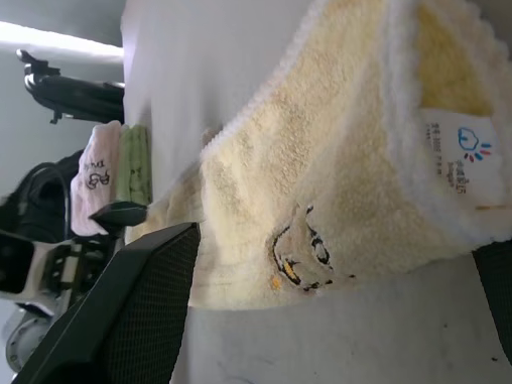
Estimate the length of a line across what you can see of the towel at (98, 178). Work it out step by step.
Physical size: about 5.3 cm
Edge pixels: (75, 176), (114, 180)
Apparent size = sqrt((114 - 75)^2 + (180 - 176)^2) = 39 px
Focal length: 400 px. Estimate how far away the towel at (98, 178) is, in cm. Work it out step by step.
Depth = focal length * physical size / apparent size = 400 * 5.3 / 39 = 54.4 cm
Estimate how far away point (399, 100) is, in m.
0.08
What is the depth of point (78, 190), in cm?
52.7
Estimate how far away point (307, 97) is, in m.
0.14
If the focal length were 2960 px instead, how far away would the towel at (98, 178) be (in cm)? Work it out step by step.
Depth = focal length * physical size / apparent size = 2960 * 5.3 / 39 = 402.3 cm
